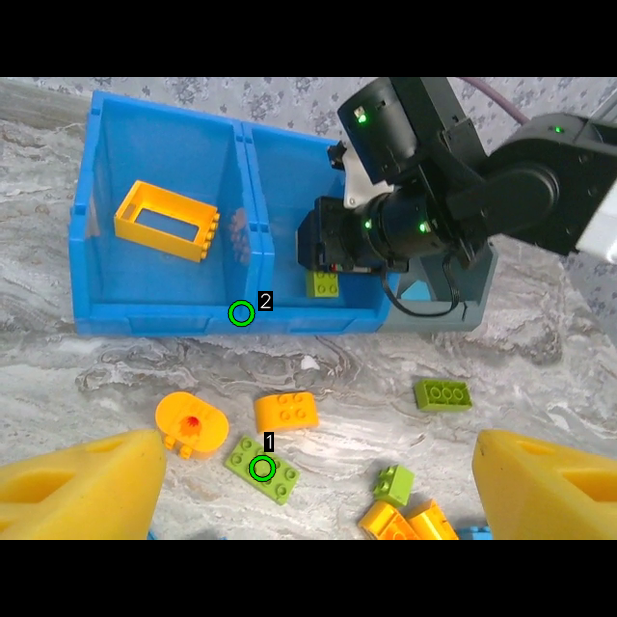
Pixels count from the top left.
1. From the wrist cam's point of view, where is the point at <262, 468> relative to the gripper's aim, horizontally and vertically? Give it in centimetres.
5 cm to the left / 20 cm down
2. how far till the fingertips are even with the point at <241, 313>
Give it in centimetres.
25 cm
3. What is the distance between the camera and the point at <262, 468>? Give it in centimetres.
34 cm
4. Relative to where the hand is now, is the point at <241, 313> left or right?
left
